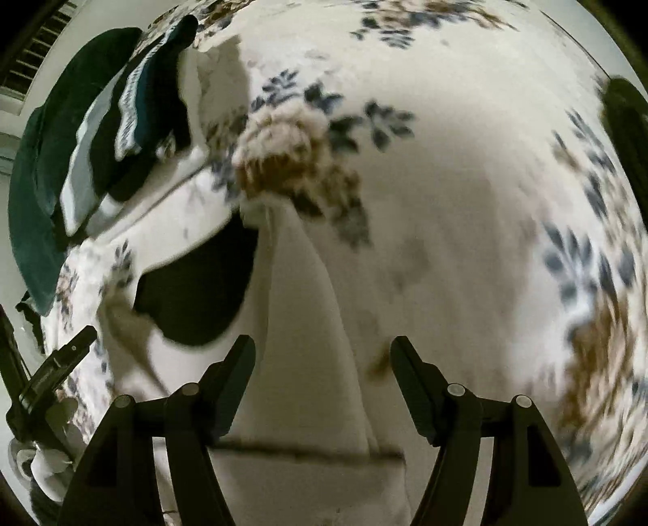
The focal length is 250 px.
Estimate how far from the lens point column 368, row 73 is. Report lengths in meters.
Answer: 0.192 m
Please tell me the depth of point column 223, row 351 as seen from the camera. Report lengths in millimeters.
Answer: 219 mm
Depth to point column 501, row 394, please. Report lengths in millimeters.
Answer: 147 mm
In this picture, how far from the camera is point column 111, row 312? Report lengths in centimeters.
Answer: 24.9 cm
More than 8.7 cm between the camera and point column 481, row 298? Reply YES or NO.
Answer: YES
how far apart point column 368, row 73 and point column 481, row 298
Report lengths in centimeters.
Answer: 24.0 cm
